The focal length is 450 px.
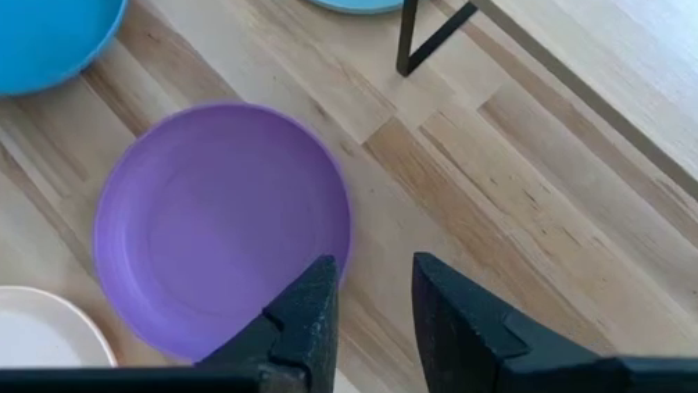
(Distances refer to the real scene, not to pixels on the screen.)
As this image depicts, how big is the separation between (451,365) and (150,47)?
1.301ft

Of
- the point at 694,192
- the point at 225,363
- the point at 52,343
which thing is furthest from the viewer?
the point at 52,343

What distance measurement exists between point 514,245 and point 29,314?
386 millimetres

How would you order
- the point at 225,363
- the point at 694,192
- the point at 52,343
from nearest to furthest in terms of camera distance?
the point at 225,363 → the point at 694,192 → the point at 52,343

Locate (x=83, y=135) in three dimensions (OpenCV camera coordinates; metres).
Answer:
(-0.225, -0.052, 0.373)

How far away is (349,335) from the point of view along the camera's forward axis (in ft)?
1.133

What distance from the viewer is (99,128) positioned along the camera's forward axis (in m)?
0.374

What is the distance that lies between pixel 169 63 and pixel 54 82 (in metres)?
0.094

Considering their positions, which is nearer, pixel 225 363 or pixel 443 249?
pixel 225 363

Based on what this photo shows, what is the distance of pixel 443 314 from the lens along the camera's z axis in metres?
0.082

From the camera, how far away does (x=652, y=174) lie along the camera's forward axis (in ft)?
1.209

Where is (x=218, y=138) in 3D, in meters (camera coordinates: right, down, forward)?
(-0.106, -0.047, 0.361)

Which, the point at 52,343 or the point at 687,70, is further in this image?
the point at 52,343

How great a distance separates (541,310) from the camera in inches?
13.79

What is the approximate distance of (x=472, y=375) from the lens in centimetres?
7.1

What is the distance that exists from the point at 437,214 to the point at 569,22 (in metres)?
0.172

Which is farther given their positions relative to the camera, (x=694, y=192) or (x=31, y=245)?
(x=31, y=245)

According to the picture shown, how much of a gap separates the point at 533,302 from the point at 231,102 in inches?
11.52

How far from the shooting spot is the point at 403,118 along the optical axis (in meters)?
0.377

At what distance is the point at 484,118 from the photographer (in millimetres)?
377

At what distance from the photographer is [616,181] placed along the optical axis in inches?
14.50

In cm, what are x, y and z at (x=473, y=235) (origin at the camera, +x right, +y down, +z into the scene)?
(9.9, 3.1, 36.0)
